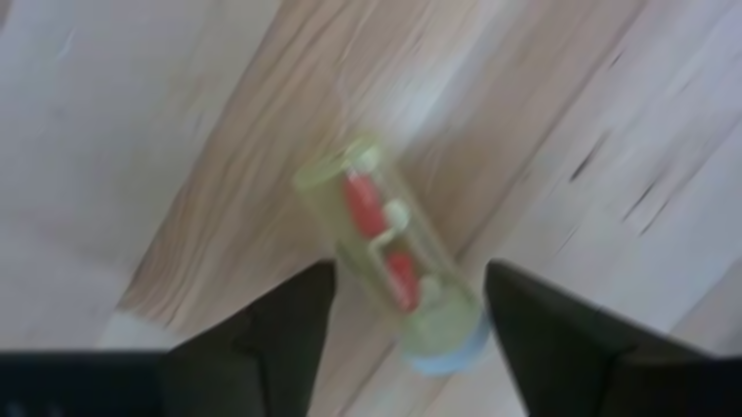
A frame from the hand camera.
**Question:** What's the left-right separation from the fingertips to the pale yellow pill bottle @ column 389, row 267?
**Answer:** 6 millimeters to the left

